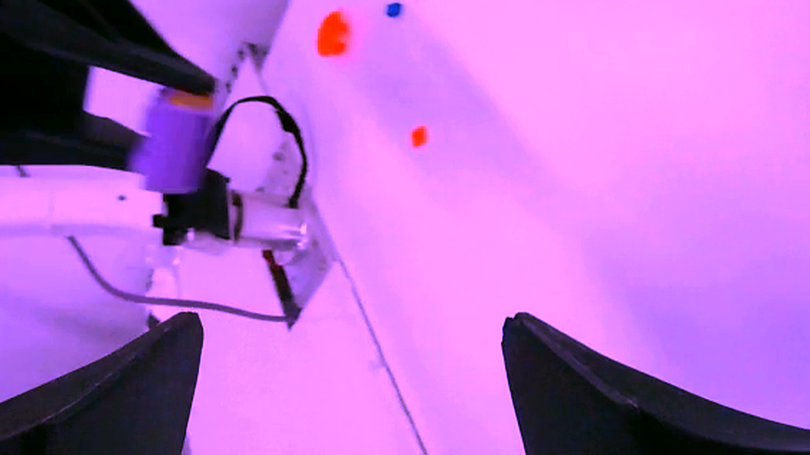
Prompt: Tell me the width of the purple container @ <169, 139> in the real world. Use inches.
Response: approximately 0.9 inches

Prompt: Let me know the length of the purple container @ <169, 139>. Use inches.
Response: approximately 1.5 inches

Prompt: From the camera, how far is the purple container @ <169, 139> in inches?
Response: approximately 7.8 inches

